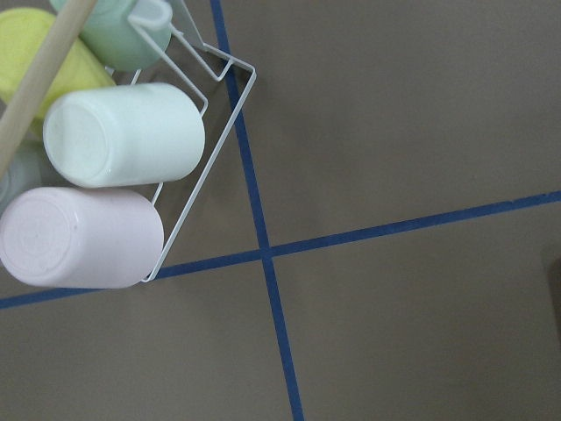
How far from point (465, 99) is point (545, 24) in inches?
4.19

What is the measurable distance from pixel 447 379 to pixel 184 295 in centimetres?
25.6

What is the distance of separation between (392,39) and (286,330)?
0.295 m

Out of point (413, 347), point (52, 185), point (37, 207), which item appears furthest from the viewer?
point (413, 347)

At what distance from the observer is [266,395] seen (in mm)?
381

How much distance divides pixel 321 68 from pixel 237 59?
0.080 m

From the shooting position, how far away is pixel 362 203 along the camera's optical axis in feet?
1.264

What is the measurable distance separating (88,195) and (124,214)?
0.028 meters

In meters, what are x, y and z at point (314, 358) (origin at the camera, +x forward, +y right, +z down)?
(0.381, 0.031, 0.136)

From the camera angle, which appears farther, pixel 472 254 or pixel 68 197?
pixel 472 254

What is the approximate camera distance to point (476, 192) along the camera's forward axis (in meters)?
0.381

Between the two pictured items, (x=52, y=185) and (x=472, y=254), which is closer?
(x=52, y=185)

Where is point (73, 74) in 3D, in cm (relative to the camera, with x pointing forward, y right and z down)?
(25.0, -12.8, -8.5)

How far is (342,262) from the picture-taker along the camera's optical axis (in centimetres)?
38.4

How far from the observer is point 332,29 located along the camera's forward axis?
15.52 inches

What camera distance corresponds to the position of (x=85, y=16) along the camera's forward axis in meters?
0.234

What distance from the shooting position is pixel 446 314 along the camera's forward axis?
1.235 feet

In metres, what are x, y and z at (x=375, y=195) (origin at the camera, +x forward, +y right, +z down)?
(0.385, 0.089, -0.017)

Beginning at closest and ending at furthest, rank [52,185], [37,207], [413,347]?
[37,207], [52,185], [413,347]

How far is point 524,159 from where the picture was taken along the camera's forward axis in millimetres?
381

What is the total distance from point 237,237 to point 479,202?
0.229m

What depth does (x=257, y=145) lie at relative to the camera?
0.392 metres
